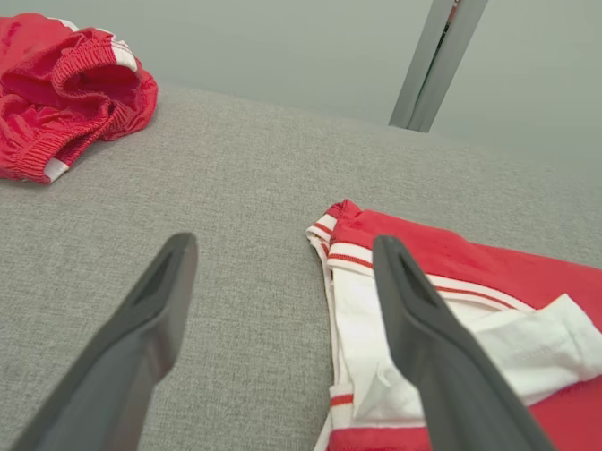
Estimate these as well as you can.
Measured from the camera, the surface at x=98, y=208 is 260 mm away.
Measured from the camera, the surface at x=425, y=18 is 663 mm away.
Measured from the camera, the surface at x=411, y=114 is 762 mm away.
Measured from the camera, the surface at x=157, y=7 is 650 mm away.
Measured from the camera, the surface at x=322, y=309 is 238 mm away.
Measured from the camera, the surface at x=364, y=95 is 738 mm away.
